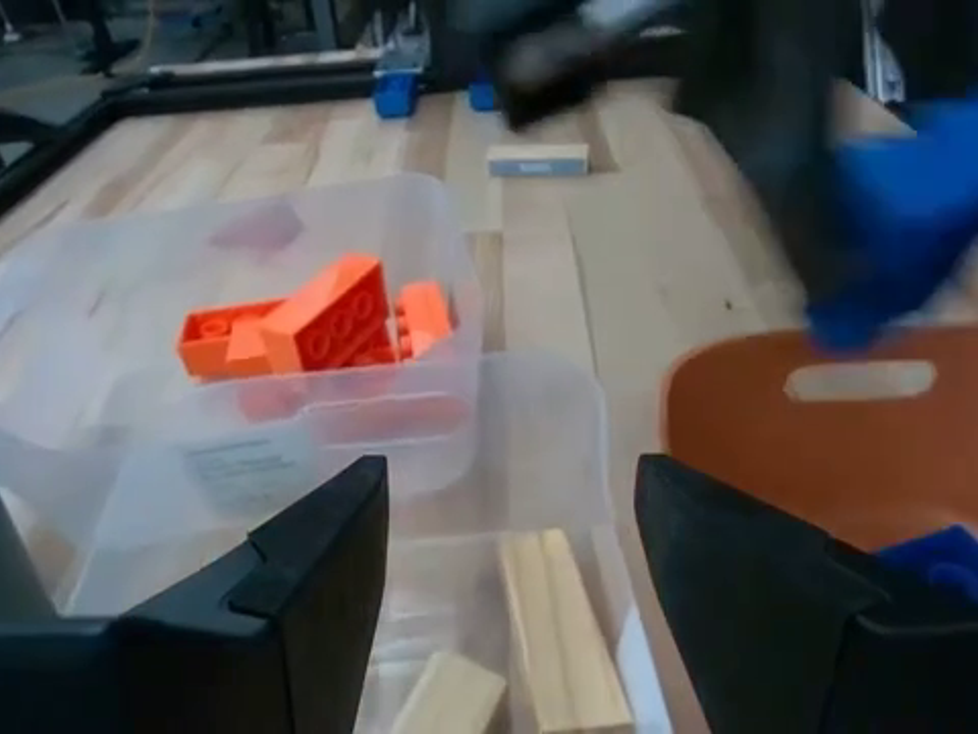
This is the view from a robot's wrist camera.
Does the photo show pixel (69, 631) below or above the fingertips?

In the photo, pixel (69, 631) is below the fingertips.

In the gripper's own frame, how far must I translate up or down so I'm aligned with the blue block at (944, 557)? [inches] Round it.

It's 3 in down.

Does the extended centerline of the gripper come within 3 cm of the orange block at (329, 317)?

No

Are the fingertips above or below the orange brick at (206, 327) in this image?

The fingertips appear below the orange brick at (206, 327) in the image.

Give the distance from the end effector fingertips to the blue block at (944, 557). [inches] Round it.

7 in, roughly.

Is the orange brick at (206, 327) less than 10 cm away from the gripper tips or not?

No

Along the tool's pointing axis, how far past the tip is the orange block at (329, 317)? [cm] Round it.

About 17 cm along the axis.

